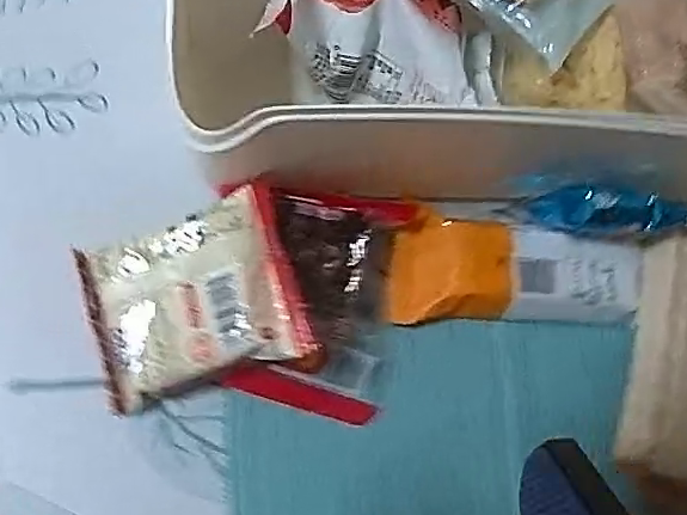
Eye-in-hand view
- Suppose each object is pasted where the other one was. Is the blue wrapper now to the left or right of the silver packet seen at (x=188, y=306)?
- left
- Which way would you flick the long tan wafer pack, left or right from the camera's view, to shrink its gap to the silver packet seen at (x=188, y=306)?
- left
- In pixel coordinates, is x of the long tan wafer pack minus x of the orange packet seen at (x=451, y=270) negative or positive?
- positive
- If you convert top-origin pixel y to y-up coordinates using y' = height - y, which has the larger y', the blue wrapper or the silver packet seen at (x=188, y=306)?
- the blue wrapper
